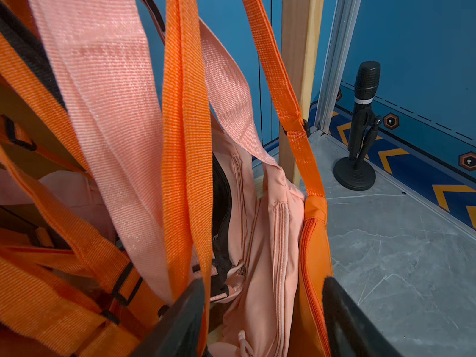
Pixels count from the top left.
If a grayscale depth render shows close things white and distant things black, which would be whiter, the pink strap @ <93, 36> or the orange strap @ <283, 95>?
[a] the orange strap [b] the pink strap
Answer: b
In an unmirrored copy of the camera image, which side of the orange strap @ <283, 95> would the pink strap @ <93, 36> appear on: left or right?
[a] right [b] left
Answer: b
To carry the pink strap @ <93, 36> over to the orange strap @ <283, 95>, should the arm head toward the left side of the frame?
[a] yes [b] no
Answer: b
